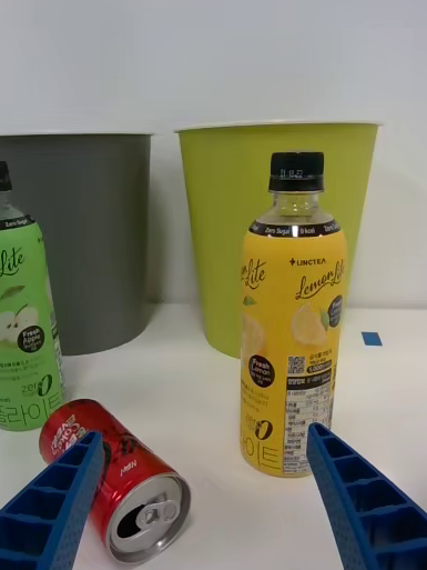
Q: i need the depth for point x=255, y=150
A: Approximately 37.7 cm.
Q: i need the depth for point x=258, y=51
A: Approximately 51.9 cm.
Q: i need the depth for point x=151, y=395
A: Approximately 39.5 cm.
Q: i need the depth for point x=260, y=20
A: Approximately 50.9 cm.
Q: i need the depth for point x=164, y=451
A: Approximately 31.8 cm.
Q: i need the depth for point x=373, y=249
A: Approximately 58.3 cm.
